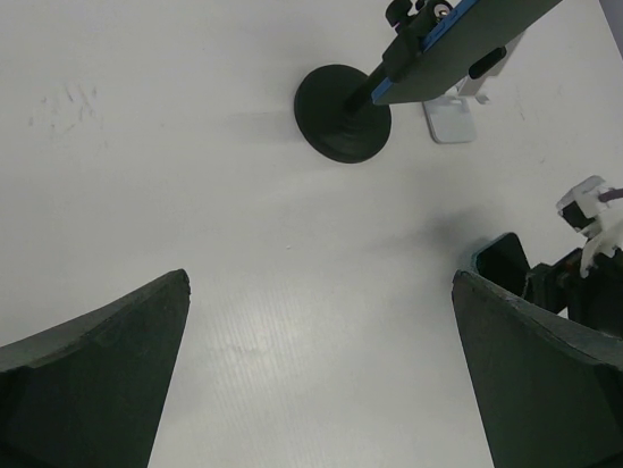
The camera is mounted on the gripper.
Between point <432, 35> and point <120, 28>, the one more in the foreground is point <432, 35>.
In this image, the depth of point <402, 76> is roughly 12.4 inches.
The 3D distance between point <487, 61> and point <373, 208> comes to 7.4 inches.
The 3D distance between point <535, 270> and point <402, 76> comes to 8.3 inches.
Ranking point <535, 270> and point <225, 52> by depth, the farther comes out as point <225, 52>.
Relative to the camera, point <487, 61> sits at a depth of 13.1 inches.
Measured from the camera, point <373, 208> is 18.7 inches away.
